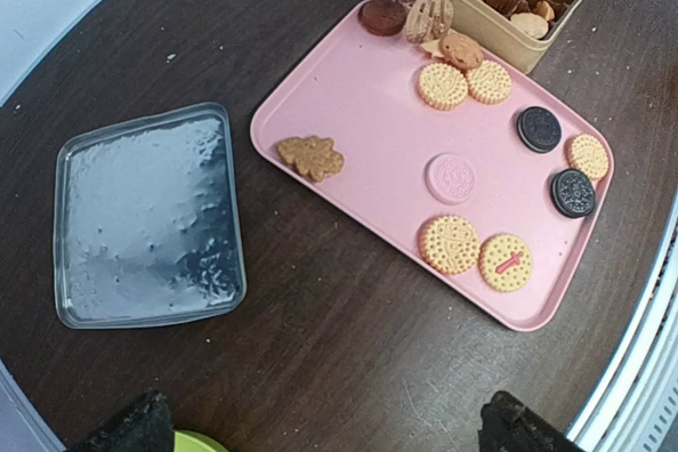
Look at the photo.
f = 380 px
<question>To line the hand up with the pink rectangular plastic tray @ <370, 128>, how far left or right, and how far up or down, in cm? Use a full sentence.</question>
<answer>In the plane perpendicular to the gripper's axis, the tool must move to align with the pink rectangular plastic tray @ <370, 128> by 3.7 centimetres right and 2.5 centimetres up.</answer>
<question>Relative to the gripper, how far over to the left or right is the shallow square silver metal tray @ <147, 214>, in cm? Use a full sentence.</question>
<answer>I need to move sideways to line up with the shallow square silver metal tray @ <147, 214>, and the move is 15.6 centimetres left.</answer>
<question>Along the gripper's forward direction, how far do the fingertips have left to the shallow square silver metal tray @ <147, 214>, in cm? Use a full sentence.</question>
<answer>Along where the gripper points, the separation between its tips and the shallow square silver metal tray @ <147, 214> is 22.1 centimetres.</answer>
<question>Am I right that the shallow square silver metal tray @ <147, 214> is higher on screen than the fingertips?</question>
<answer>Yes.</answer>
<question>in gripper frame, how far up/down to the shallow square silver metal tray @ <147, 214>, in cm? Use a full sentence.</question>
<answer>The up/down move of the end effector in its own frame that lines it up with the shallow square silver metal tray @ <147, 214> is 3.7 centimetres down.</answer>
